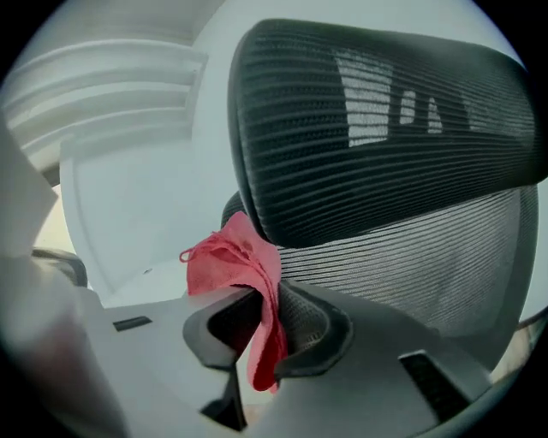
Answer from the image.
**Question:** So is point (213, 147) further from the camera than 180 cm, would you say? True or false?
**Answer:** False.

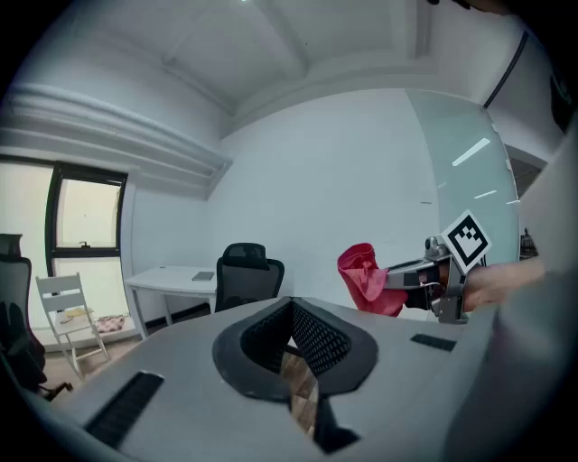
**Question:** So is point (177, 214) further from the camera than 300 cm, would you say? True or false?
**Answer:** False.

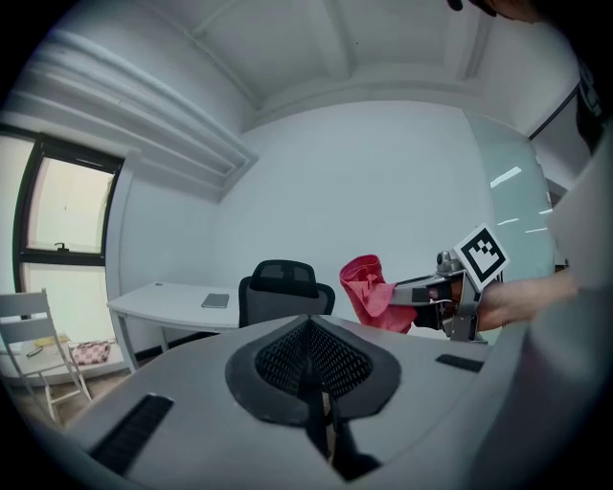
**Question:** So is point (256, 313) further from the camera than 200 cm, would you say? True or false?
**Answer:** False.

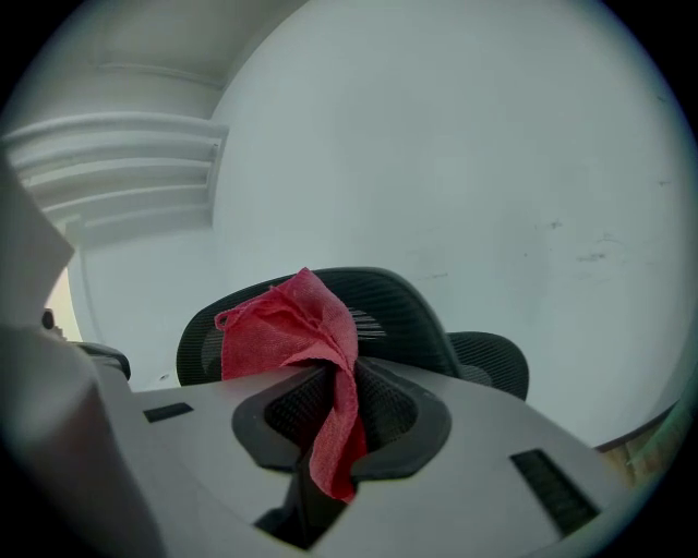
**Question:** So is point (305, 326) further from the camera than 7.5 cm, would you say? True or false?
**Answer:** True.

